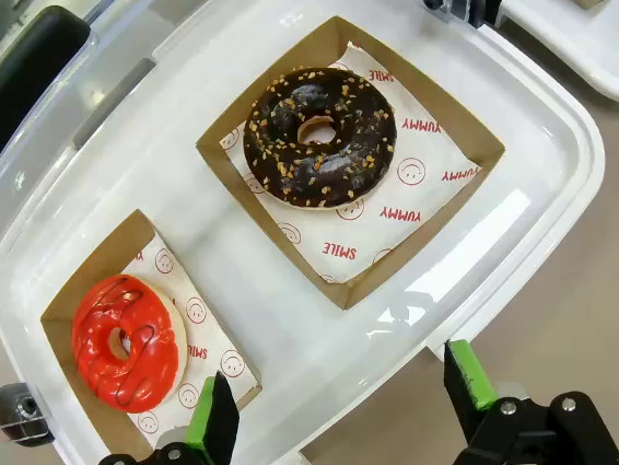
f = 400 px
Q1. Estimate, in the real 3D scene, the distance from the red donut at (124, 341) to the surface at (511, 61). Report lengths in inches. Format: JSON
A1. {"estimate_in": 12.6}

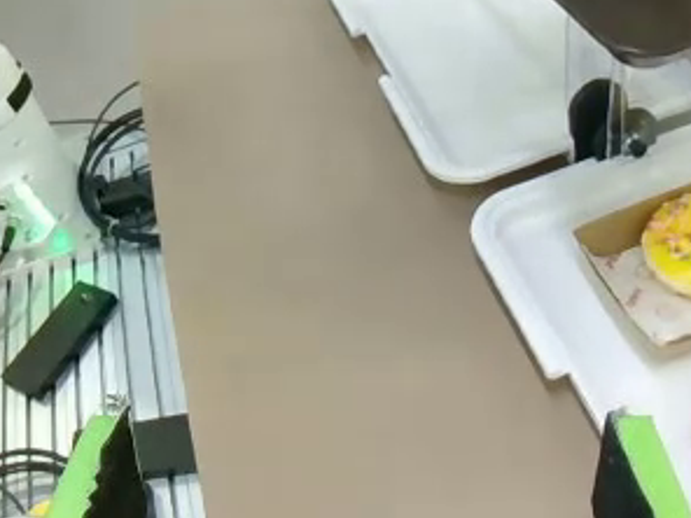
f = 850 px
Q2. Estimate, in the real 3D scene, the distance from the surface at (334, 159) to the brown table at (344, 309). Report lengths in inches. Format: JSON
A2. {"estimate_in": 7.1}

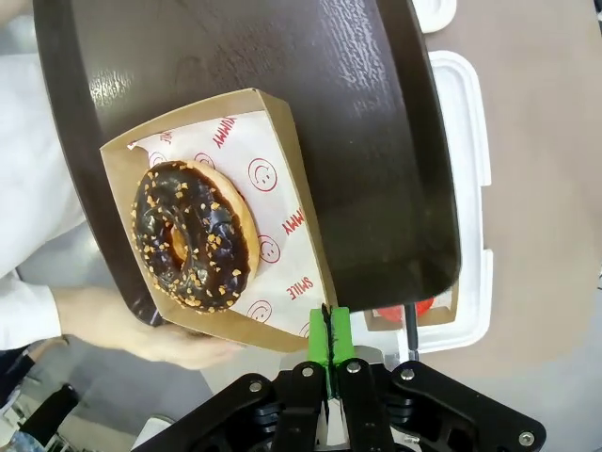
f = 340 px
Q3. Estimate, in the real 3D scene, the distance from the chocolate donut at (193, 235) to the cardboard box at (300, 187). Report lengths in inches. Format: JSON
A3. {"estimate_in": 2.2}

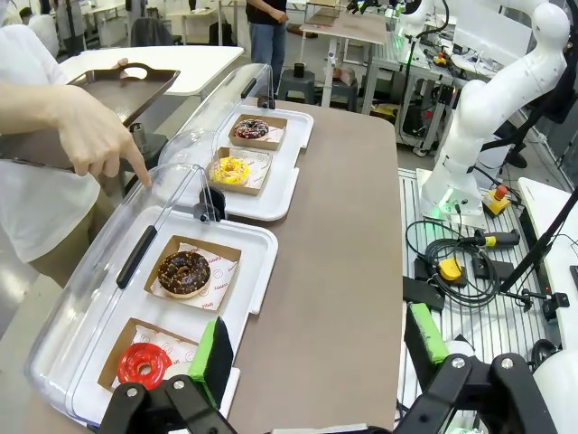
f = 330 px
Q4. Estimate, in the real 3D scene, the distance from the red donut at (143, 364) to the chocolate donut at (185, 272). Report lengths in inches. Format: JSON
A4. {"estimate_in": 7.0}

